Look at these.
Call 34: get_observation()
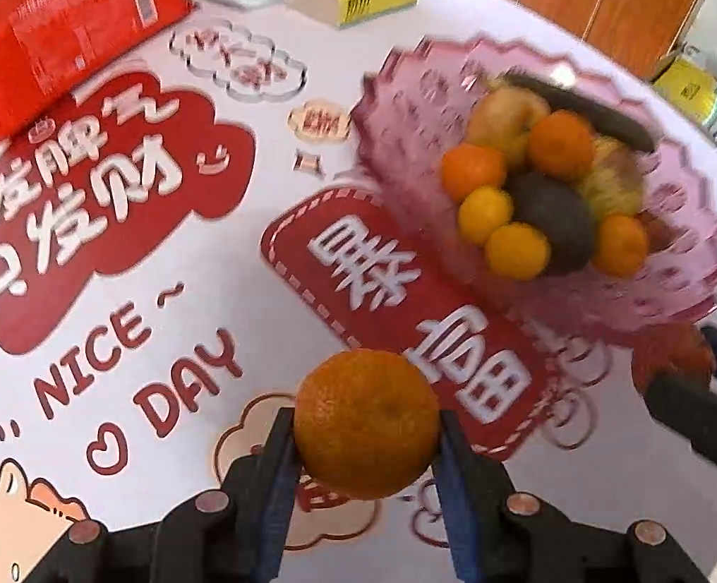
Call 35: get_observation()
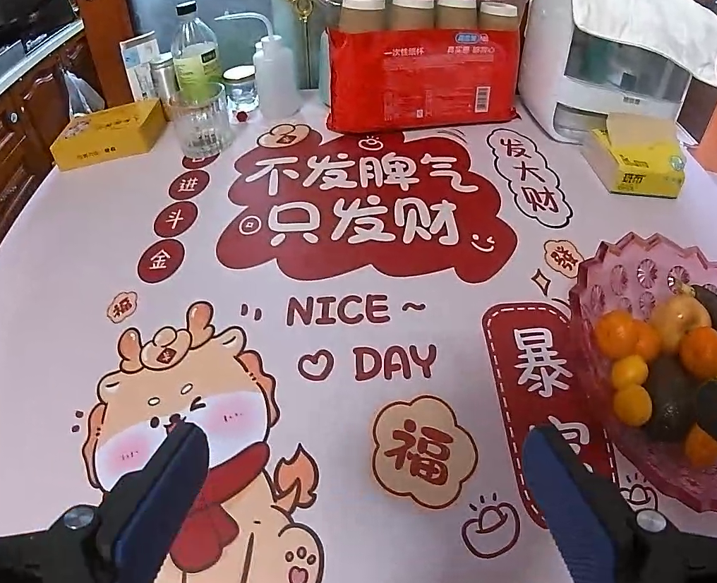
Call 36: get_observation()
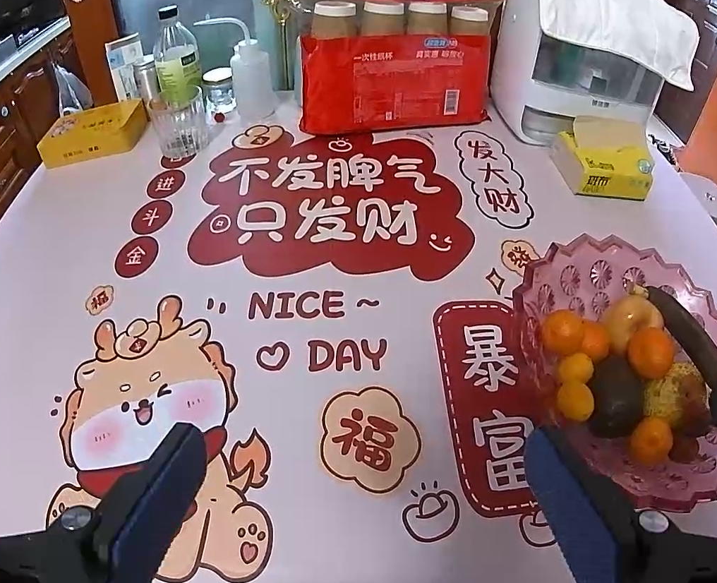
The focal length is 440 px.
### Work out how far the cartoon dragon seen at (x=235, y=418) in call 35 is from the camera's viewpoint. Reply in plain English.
0.321 m.

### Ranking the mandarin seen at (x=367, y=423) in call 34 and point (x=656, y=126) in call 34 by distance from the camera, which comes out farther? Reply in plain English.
Point (x=656, y=126) in call 34 is further away.

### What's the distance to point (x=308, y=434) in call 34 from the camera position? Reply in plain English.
Roughly 0.099 m from the viewpoint.

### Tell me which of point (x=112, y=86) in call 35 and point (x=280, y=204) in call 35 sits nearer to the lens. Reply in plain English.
Point (x=280, y=204) in call 35 is the nearer one.

